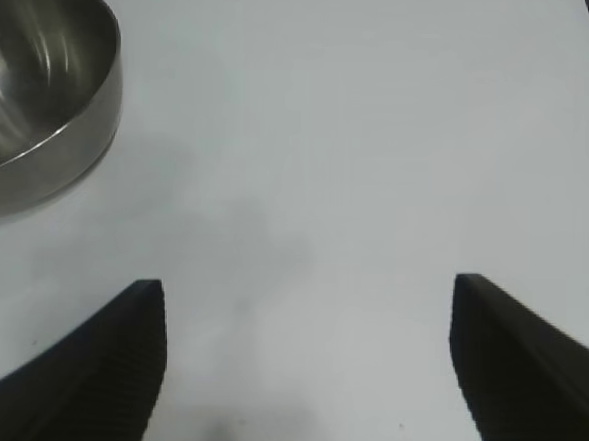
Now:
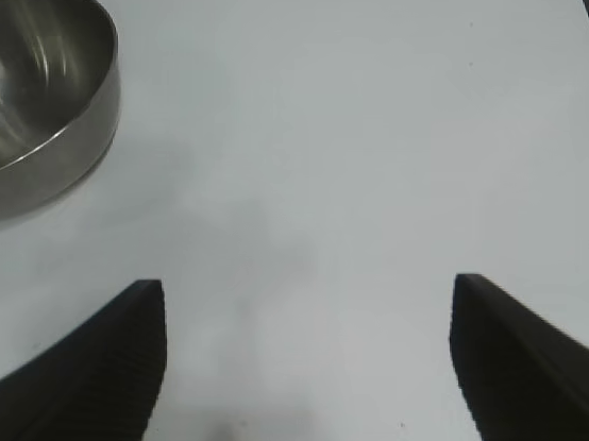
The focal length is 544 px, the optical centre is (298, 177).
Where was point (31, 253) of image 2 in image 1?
[31, 249]
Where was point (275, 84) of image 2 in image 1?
[278, 83]
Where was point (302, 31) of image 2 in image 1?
[305, 30]
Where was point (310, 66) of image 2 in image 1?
[313, 66]
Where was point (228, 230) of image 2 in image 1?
[228, 228]
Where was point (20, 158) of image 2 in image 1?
[22, 154]
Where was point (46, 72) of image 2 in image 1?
[48, 68]
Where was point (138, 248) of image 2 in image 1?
[138, 245]
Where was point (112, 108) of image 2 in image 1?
[114, 106]
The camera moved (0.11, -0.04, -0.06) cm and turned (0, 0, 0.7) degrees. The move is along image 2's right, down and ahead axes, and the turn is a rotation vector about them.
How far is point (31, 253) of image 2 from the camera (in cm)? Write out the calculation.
In image 1: (31, 249)
Lens distortion: small
Without the rotation = (31, 249) rotated by (0, 0, -0.7) degrees = (32, 252)
Parallax in x = 32 - 31 = 1 px, too small to triangulate
Depth ~ 34.9 cm
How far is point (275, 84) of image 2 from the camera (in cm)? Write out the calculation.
In image 1: (278, 83)
Lens distortion: small
Without the rotation = (278, 83) rotated by (0, 0, -0.7) degrees = (277, 83)
Parallax in x = 277 - 275 = 2 px, too small to triangulate
Depth ~ 43.6 cm
